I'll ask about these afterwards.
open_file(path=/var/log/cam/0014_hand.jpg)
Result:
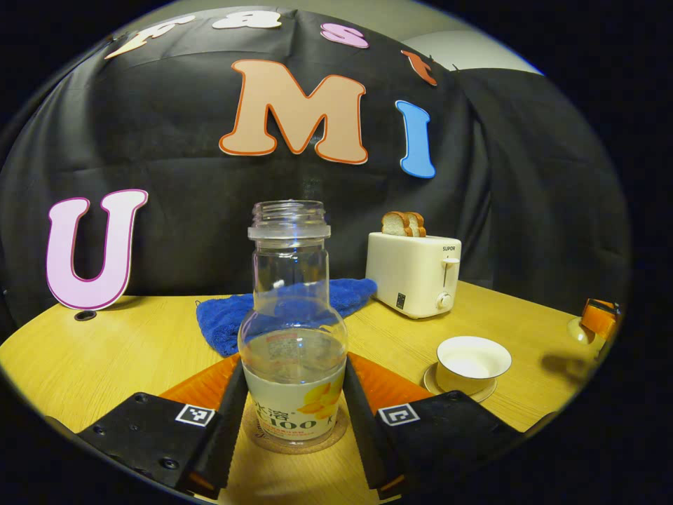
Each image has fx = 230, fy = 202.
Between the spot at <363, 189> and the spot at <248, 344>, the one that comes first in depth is the spot at <248, 344>.
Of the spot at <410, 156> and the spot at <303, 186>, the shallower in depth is the spot at <303, 186>.
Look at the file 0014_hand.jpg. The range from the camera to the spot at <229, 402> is 7cm.
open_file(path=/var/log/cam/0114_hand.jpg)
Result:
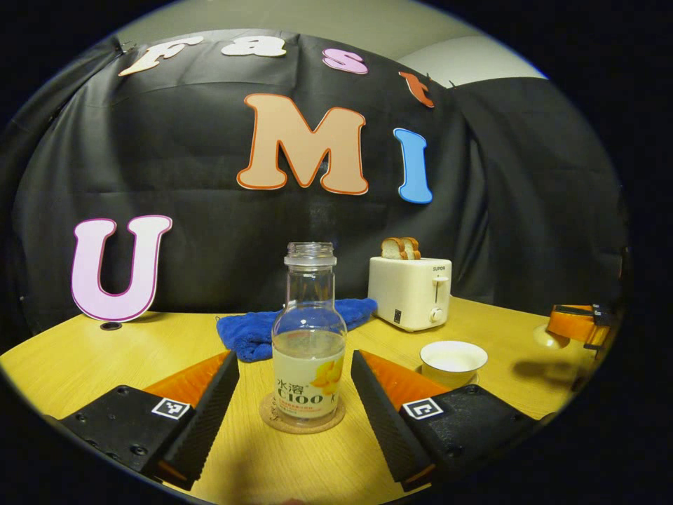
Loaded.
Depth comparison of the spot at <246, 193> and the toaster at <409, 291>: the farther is the spot at <246, 193>.
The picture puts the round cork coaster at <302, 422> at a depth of 15cm.
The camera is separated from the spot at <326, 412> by 15cm.
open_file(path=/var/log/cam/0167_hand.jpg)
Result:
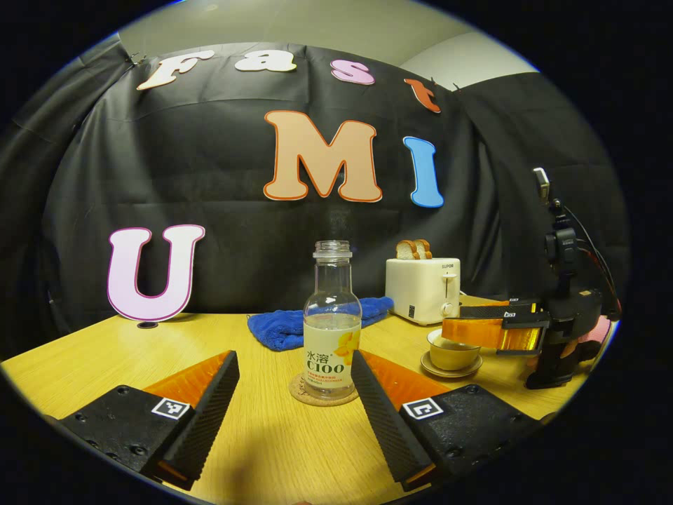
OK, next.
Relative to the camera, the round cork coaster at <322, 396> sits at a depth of 20cm.
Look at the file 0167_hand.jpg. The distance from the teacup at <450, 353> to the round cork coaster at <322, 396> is 16cm.
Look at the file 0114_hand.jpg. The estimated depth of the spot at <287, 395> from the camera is 15cm.
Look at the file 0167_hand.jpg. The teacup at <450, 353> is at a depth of 22cm.
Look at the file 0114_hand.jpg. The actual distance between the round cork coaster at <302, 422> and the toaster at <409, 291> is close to 33cm.
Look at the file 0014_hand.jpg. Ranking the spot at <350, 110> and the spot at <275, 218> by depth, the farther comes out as the spot at <350, 110>.
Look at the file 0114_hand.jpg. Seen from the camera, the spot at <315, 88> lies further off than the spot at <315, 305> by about 38cm.
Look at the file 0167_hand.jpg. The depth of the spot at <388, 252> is 68cm.
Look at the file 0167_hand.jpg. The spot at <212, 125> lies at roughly 49cm from the camera.
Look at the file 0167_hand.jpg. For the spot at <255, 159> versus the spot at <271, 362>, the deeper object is the spot at <255, 159>.
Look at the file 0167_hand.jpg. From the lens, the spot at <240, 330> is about 42cm away.
